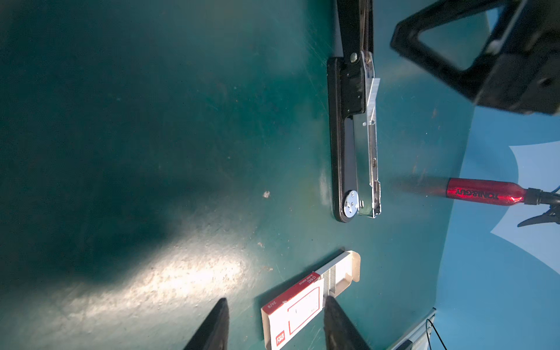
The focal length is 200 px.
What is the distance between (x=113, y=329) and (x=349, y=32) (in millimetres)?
244

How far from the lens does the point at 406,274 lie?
1.254 ft

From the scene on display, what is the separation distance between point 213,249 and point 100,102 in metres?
0.10

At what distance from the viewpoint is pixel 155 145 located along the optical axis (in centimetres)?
10.7

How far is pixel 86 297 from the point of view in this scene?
0.323 ft

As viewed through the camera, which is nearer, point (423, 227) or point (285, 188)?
point (285, 188)

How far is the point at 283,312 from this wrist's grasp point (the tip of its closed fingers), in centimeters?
8.8

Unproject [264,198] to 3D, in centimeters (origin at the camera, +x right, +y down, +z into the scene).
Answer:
(-1.0, 0.9, 15.5)

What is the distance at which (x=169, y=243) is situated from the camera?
0.388 ft

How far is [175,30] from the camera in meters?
0.10

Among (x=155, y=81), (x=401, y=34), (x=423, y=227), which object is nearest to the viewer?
(x=155, y=81)

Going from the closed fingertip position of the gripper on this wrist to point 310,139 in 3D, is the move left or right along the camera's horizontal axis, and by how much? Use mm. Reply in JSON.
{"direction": "right", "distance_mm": 32}

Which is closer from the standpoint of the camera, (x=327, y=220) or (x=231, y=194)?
(x=231, y=194)

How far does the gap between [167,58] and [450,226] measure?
2.224 ft

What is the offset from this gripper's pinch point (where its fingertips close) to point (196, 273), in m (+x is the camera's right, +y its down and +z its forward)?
(-0.053, 0.003, 0.037)

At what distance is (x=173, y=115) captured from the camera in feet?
0.36

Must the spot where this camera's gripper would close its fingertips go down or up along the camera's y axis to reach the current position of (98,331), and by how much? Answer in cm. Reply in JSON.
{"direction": "down", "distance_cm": 2.0}

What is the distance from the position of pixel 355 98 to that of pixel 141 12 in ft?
0.50

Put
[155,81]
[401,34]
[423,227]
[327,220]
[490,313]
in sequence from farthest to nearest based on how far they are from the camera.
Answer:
[490,313]
[423,227]
[327,220]
[401,34]
[155,81]

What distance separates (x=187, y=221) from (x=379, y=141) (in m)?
0.24

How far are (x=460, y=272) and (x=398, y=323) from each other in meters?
0.25

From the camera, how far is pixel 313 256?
8.01 inches

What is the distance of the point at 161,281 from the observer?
119 millimetres

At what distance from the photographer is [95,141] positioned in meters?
0.09

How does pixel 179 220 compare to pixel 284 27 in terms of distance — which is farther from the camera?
pixel 284 27

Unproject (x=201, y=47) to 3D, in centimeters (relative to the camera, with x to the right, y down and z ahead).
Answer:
(-4.4, -7.6, 11.4)

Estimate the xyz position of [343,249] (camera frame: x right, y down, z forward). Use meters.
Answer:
(0.081, 0.070, 0.237)
